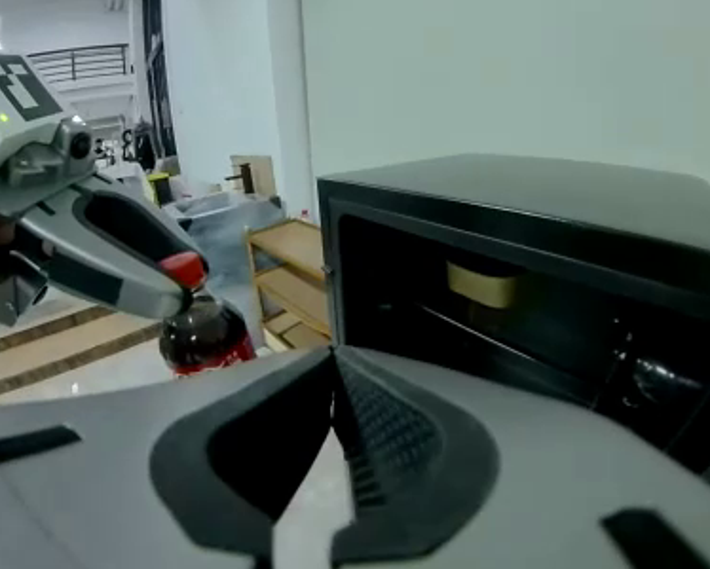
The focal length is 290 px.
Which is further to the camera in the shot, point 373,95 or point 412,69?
point 373,95

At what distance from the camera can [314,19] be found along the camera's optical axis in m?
1.000

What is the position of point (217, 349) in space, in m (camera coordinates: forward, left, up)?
(0.159, 0.078, -0.040)

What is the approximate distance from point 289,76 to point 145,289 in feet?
4.872

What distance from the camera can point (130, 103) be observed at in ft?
16.502

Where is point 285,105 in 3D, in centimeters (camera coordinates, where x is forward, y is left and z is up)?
(121.7, 34.6, 88.7)

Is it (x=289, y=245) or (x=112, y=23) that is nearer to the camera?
(x=289, y=245)

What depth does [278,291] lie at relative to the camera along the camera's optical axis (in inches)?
51.50

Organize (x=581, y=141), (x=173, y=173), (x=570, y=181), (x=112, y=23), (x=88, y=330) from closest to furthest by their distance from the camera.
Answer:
(x=570, y=181) → (x=581, y=141) → (x=88, y=330) → (x=173, y=173) → (x=112, y=23)

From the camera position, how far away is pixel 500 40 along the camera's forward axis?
2.024 feet

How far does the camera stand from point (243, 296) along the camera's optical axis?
4.758ft

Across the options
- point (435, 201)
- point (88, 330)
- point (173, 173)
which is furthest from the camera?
point (173, 173)

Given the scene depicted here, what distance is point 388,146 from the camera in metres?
1.080

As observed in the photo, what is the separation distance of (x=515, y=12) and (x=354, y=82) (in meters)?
0.707

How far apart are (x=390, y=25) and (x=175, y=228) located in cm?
115.3

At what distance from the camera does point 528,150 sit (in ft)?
2.443

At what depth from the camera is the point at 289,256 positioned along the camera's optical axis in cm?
105.5

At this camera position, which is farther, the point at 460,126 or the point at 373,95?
the point at 373,95

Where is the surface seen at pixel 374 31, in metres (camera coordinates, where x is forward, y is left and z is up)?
(0.850, -0.098, 0.986)

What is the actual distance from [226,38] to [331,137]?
104.3cm

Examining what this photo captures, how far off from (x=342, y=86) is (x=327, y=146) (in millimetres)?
318

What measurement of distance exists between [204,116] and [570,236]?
101.13 inches

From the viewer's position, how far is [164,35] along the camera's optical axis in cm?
204.3
